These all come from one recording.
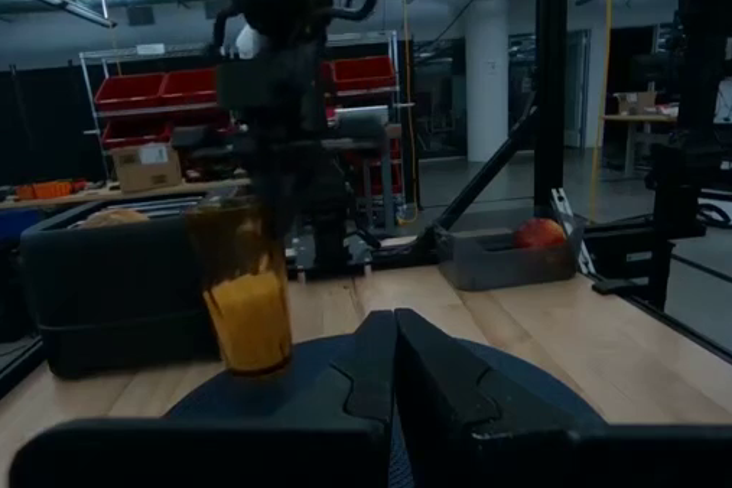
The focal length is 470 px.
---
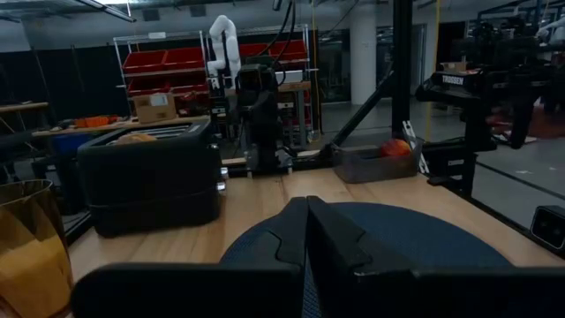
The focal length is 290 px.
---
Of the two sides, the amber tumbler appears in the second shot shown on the left.
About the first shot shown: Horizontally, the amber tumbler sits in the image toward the left.
